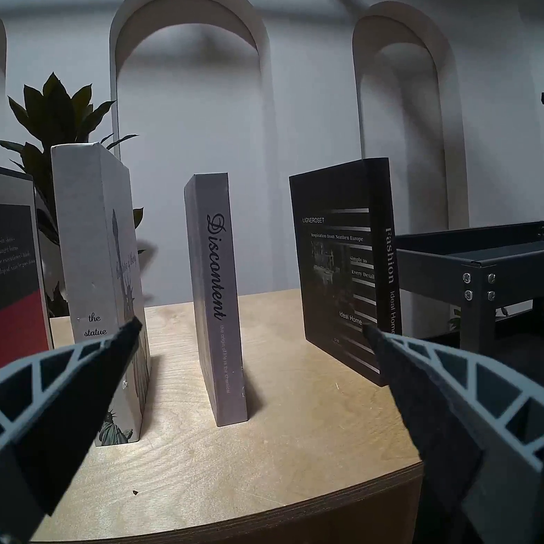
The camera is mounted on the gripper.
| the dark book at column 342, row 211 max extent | 24.6 cm |
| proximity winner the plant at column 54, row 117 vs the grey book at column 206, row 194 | the grey book |
